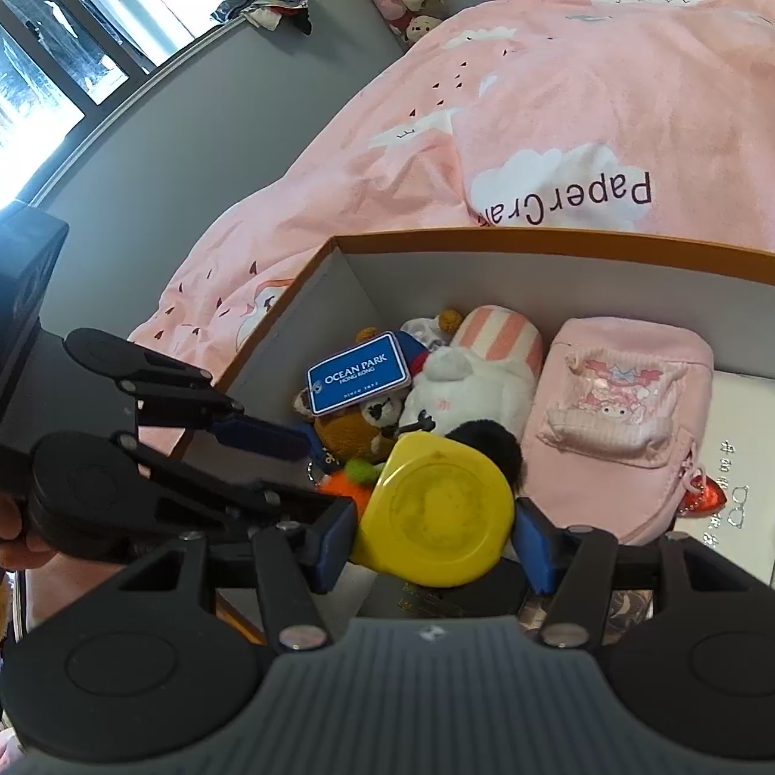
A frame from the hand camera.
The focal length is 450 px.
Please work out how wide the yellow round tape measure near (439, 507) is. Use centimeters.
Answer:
4.3
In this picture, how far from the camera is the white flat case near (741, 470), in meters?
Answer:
0.177
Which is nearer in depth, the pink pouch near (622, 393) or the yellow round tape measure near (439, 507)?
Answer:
yellow round tape measure
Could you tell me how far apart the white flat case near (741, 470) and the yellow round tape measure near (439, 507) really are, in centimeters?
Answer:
15.1
